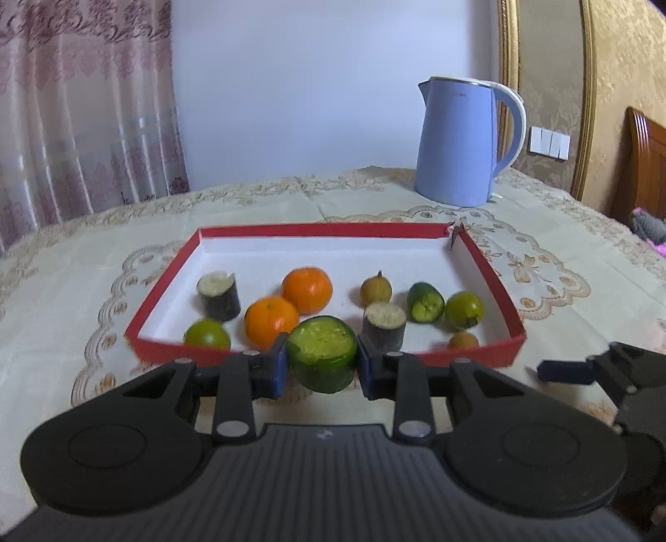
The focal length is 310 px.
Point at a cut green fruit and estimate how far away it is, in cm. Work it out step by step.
Location: (424, 299)
Edge pixels: (426, 282), (426, 322)
Size in the image = 322 - 282 = 40 px
Physical size ~ 3.5 cm
Distance = focal length * physical size / size in the image = 310 * 3.5 / 40 = 27.1 cm
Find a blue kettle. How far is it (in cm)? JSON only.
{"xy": [458, 166], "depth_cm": 48.3}
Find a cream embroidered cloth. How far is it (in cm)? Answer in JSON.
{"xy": [583, 283], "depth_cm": 30.6}
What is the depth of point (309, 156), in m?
1.111
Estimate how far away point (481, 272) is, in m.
0.286
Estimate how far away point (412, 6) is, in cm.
74.9
